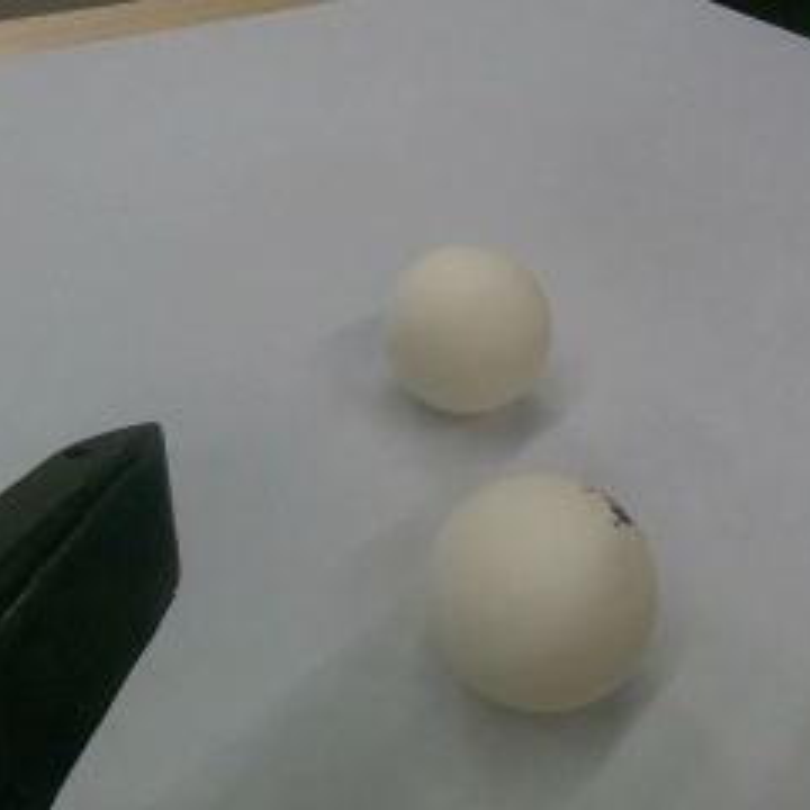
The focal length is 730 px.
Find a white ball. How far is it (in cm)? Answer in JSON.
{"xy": [541, 565], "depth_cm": 10.9}
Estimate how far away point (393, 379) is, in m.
0.186
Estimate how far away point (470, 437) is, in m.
0.175
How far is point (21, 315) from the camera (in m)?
0.189
